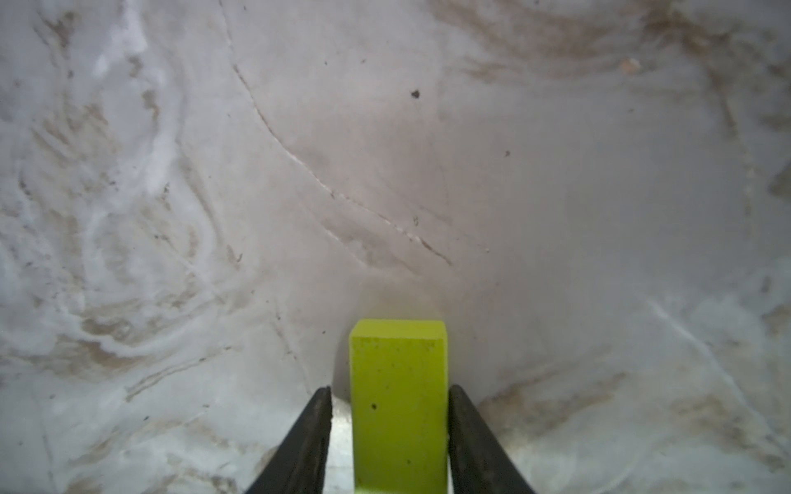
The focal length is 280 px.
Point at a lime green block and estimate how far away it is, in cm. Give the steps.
Position in the image: (396, 350)
Endpoints: (351, 407), (447, 406)
Size in the image = sqrt((447 - 351)**2 + (407 - 406)**2) = 96 px
Real size ~ 2.8 cm
Depth = focal length * real size / size in the image = 280 * 2.8 / 96 = 8.2 cm
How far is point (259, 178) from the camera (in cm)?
10.0
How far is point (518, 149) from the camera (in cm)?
8.8
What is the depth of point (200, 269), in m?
0.106
